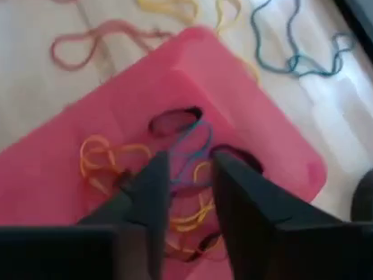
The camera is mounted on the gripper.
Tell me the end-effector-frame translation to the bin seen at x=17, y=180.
14.4 centimetres left, 8.6 centimetres down and 12.5 centimetres forward
